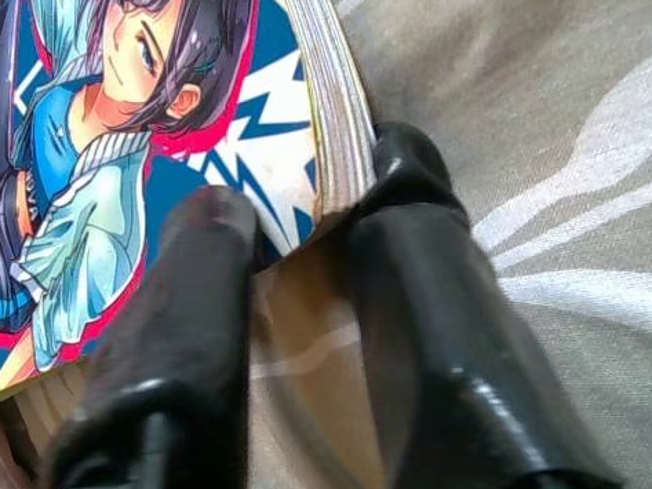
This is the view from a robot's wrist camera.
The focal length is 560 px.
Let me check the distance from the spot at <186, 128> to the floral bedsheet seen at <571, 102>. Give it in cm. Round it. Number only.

7

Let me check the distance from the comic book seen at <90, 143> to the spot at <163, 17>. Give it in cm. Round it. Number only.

4

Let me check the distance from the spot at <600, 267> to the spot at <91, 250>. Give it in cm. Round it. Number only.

11

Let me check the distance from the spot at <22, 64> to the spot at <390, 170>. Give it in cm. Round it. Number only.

13

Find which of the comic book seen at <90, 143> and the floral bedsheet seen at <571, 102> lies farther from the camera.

comic book

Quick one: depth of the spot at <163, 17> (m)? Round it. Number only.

0.12

